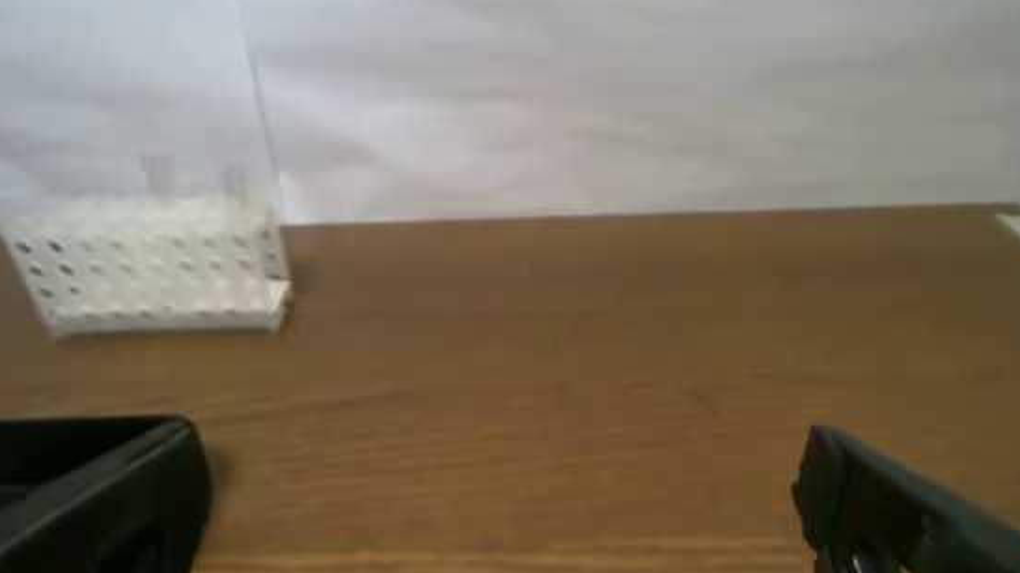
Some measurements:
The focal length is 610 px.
(1) How long would the rack at [151, 267] be if I held it up to a ruler? No need to be exact. Reply in plain English.
Solution: I make the rack at [151, 267] about 18 cm.
(2) Hey, how wide's the rack at [151, 267]? No need to be exact. Reply in plain English.
Solution: Something like 10 cm.
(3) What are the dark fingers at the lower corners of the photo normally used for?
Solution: Gripping objects
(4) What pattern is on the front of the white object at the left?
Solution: Rows of round holes
(5) Of the rack at [151, 267] and the object at [30, 447], which lies nearer to the camera? Reply in plain English.
Solution: It looks like the object at [30, 447] is nearer.
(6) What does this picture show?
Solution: A blurry view of a brown wooden surface with a white perforated object at the left, a pale backdrop behind it, and dark gripper fingers in the lower corners.
